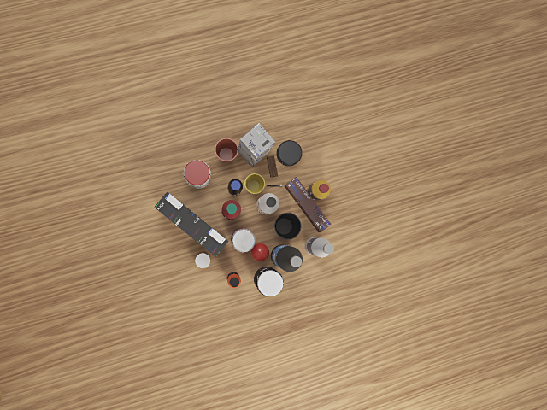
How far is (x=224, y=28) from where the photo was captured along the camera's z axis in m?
1.585

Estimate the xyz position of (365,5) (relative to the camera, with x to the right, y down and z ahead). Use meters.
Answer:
(0.328, -0.713, 1.649)

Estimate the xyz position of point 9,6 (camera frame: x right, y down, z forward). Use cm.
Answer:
(-86.1, -64.9, 150.7)

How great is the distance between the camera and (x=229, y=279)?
4.713 ft

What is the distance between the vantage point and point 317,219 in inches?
60.79

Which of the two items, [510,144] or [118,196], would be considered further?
[510,144]

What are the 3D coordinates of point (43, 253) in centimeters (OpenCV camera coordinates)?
(-73.7, 15.4, 147.6)

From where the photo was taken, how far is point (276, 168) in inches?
61.56

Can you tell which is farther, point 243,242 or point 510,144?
point 510,144

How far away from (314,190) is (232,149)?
0.313 meters

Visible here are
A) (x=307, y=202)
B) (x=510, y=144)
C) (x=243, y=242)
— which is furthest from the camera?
(x=510, y=144)

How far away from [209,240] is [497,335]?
1.077 meters

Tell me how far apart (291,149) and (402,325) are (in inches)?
28.22

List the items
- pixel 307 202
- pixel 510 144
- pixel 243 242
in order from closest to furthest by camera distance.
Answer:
1. pixel 243 242
2. pixel 307 202
3. pixel 510 144

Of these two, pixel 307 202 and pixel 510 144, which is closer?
pixel 307 202

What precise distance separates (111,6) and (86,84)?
277 mm

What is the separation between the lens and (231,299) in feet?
5.041

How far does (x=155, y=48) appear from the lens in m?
1.554

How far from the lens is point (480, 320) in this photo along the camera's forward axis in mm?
1633

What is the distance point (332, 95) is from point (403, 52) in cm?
31.2

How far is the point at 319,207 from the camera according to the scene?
1.547 metres

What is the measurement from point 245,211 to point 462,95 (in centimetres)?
89.3

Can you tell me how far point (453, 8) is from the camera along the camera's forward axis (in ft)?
5.537
